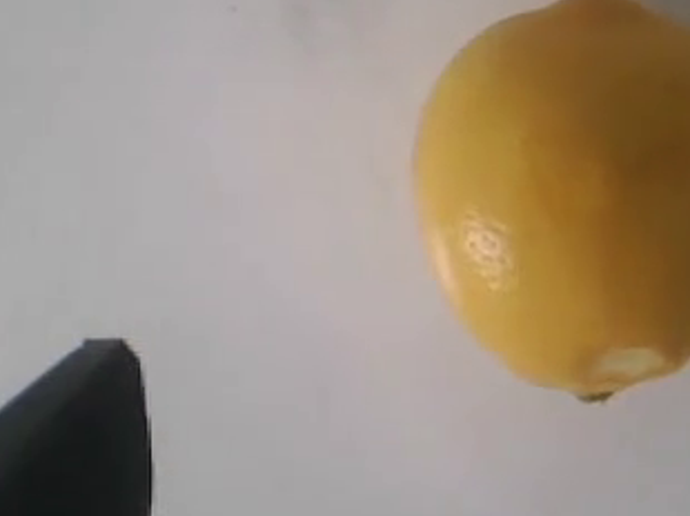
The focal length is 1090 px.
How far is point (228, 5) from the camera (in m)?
0.222
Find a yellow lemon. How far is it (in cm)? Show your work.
Location: (590, 192)
Edge pixels: (528, 15), (667, 374)
Size in the image = √((667 − 528)² + (374 − 15)²) = 385 px
Real size ≈ 5.9 cm
Distance = focal length × real size / size in the image = 1090 × 5.9 / 385 = 16.7 cm
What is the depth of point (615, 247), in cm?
15.5
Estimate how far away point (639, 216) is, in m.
0.155
